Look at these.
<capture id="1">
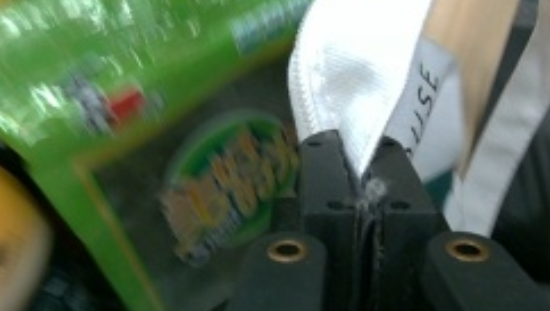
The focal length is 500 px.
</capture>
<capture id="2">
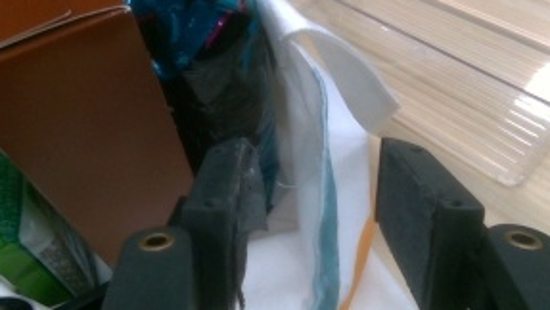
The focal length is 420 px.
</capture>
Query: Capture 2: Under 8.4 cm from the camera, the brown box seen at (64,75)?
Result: no
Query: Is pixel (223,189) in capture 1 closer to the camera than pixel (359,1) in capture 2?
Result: yes
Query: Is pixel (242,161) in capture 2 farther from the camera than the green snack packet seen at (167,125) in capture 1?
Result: no
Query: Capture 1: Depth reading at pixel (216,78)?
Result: about 15.2 cm
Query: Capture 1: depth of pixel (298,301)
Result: about 6.2 cm
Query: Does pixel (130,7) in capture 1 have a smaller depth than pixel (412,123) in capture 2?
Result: yes
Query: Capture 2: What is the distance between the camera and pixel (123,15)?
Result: about 11.8 cm
